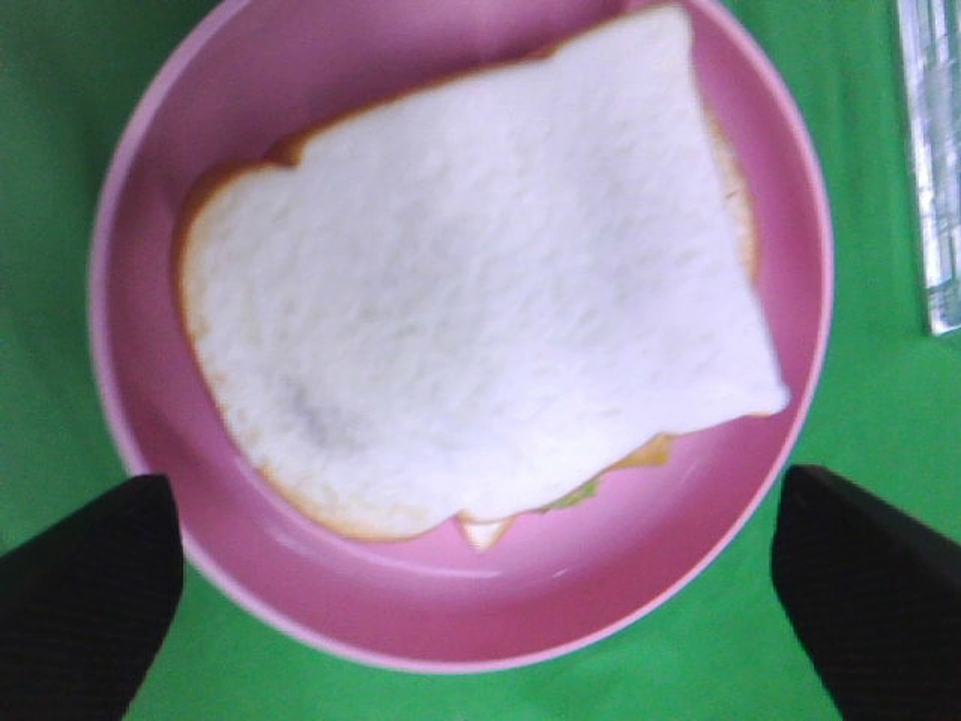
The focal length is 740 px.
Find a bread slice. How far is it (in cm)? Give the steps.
Position in the image: (488, 289)
Edges: (212, 393), (727, 210)
Size in the image = √((727 - 212)² + (393 - 210)²) = 547 px
Physical size ≈ 15.3 cm
Distance from the camera = focal length · physical size / size in the image = 740 · 15.3 / 547 = 20.7 cm
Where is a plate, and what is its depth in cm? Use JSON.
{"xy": [265, 68], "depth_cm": 17.9}
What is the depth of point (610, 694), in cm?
28.4
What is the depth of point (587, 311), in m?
0.207
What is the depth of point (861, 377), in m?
0.292
